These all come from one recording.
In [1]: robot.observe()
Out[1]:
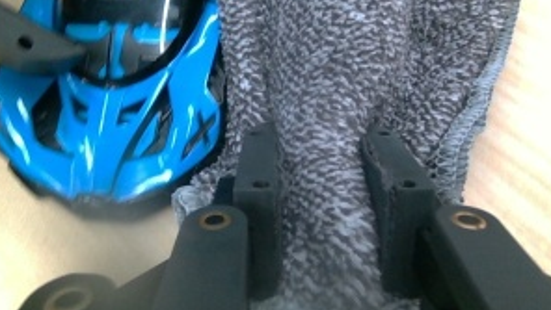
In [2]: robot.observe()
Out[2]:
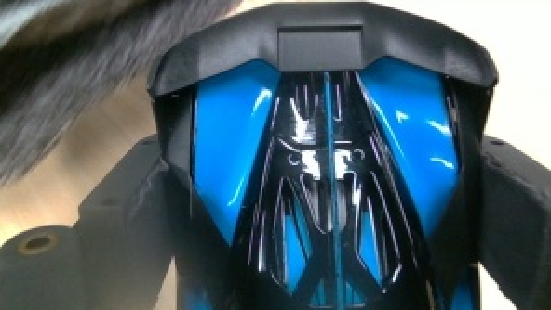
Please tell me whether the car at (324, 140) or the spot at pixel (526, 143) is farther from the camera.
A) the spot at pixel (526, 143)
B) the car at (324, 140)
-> A
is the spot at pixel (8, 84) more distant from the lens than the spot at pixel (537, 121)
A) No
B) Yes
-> A
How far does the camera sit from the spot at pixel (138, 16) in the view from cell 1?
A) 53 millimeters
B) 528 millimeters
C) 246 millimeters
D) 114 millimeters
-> D
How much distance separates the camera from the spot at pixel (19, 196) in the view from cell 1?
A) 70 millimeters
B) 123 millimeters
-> B
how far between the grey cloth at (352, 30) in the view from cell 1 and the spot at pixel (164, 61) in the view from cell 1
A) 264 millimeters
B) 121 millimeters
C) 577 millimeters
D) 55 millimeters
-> D
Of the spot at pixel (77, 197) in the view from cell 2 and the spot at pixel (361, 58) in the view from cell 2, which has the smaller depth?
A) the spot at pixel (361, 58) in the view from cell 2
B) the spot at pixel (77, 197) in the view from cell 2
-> A
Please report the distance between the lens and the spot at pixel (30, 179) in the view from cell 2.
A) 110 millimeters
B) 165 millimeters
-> B
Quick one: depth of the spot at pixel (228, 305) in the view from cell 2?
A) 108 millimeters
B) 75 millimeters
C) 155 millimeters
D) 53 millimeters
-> B
